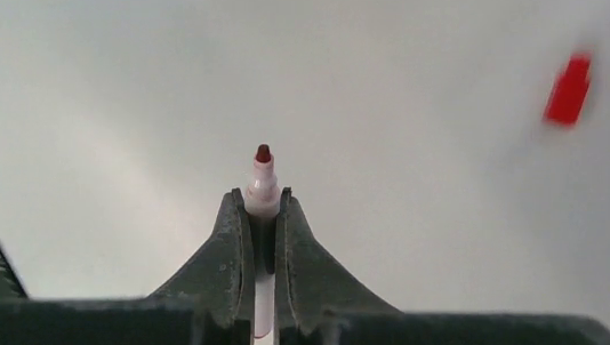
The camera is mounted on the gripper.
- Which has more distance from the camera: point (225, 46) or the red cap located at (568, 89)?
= point (225, 46)
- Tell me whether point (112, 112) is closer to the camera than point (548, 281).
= No.
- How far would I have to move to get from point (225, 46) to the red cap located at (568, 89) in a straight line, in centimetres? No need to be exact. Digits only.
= 18
